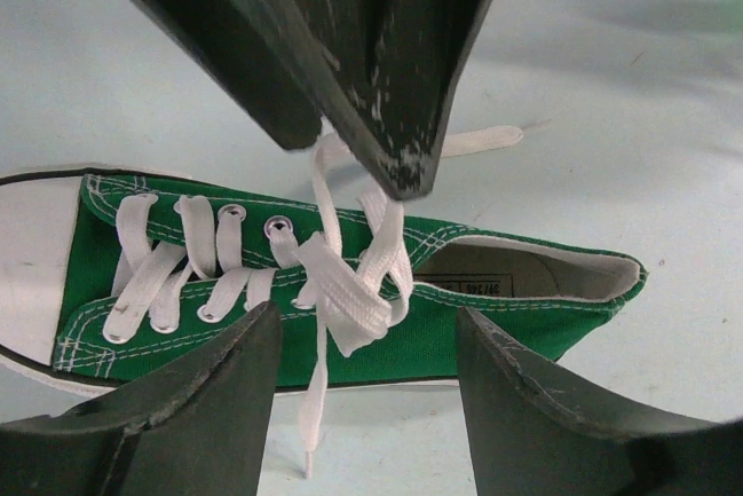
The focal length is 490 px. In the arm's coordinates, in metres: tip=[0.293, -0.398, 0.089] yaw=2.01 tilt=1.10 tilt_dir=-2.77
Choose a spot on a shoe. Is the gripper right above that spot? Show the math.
Shoe: pixel (95, 267)
Going straight down, the gripper lands at: (363, 316)
Offset right in the picture ≈ -0.092 m
Offset up in the picture ≈ 0.020 m
Picture right, in the arm's axes = (cos(yaw), sin(yaw)) = (cos(2.01), sin(2.01)) = (-0.425, 0.905)
Picture up, in the arm's axes = (-sin(yaw), cos(yaw)) = (-0.905, -0.425)
Move = offset right × picture right + offset up × picture up = -0.092 × (-0.425, 0.905) + 0.020 × (-0.905, -0.425) = (0.021, -0.092) m
Goal = tip + move = (0.293, -0.398) + (0.021, -0.092) = (0.314, -0.490) m
Distance to move = √(0.021² + (-0.092)²) = 0.094 m
Lined up (within 0.02 m)? 0.094 ≥ 0.02, so no
